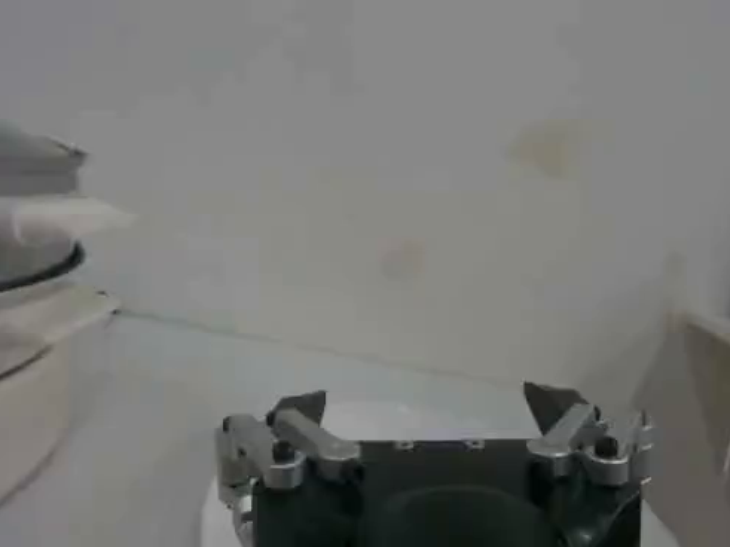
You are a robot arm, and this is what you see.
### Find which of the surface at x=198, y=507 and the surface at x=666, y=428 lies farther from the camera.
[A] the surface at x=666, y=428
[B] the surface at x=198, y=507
A

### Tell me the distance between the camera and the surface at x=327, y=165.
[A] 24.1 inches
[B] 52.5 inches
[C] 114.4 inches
A

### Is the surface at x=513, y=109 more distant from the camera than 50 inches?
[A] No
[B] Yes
A

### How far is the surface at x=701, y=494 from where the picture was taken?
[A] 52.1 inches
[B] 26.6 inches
B

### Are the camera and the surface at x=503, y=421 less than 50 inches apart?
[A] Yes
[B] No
A

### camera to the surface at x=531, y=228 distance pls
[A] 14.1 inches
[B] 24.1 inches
B

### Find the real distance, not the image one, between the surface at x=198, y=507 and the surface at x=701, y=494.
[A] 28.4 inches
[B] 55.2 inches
A

